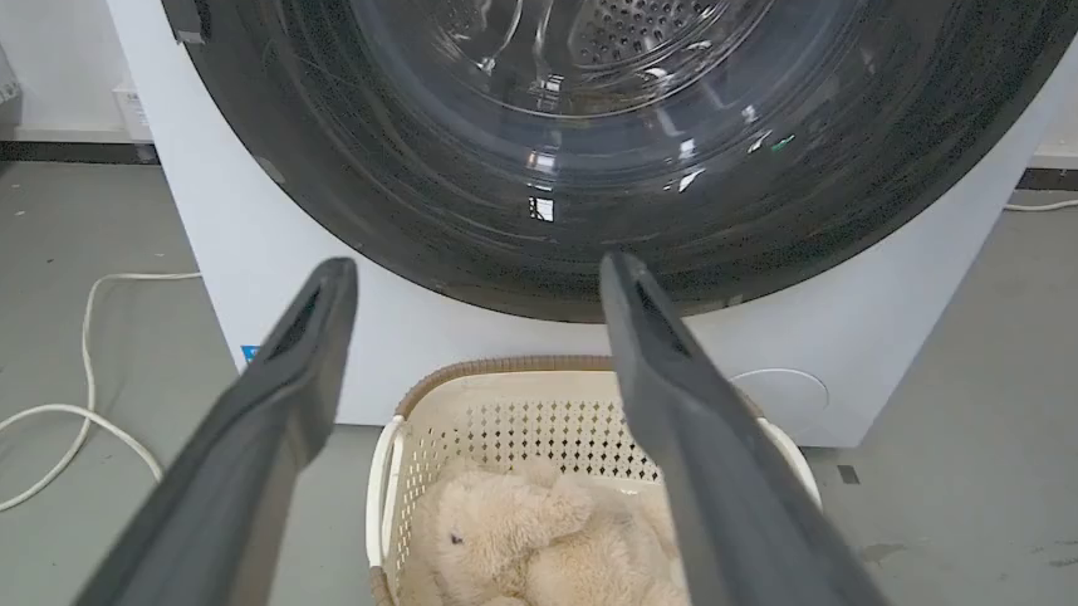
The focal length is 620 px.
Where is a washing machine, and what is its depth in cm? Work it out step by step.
Location: (682, 32)
Endpoints: (150, 123), (1043, 123)
Size in pixels = 1043 - 150 = 893 px
Physical size ≈ 58.9 cm
Depth = focal length * physical size / size in pixels = 620 * 58.9 / 893 = 40.9 cm
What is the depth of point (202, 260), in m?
0.497
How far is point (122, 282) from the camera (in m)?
0.859
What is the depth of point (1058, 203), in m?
0.970
